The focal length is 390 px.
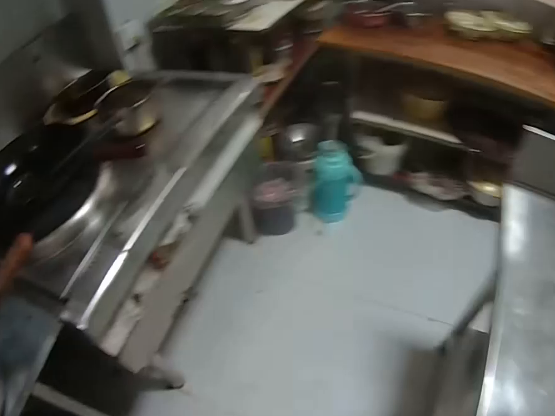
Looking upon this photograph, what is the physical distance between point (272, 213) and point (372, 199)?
0.487 metres

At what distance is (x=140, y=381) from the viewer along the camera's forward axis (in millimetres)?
1215

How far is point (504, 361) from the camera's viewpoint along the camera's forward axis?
0.502m

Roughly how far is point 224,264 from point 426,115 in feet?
3.568

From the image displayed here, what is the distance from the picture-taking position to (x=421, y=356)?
1178 millimetres

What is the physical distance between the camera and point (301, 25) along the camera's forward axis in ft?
5.907

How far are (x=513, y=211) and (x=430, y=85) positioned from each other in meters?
0.980

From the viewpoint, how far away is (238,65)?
1.297 meters

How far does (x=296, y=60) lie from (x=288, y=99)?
0.768 ft

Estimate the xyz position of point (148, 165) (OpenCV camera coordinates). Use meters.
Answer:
(-0.345, -0.122, 0.990)

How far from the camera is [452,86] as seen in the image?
142.8 centimetres

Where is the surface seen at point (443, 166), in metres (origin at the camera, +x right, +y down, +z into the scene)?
(0.750, -0.212, 1.646)

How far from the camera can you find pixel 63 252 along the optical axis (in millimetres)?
825

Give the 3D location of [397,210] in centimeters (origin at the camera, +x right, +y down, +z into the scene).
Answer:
(56.3, 0.0, 175.8)

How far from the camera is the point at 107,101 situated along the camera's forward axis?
104.0cm

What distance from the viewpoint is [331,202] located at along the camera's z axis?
1654mm

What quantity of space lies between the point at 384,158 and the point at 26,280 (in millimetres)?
1453
